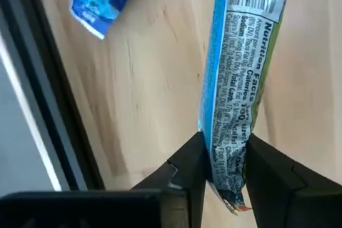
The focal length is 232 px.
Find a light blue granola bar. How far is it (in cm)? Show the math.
Pixel: (240, 78)
Opposite edges: (203, 83), (262, 92)
Size in the image = sqrt((262 - 203)^2 + (92 - 83)^2) = 60 px
Real size: about 2.3 cm
Depth = focal length * real size / size in the image = 232 * 2.3 / 60 = 8.9 cm
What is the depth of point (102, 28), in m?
0.14
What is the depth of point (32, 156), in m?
0.18
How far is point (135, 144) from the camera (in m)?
0.17
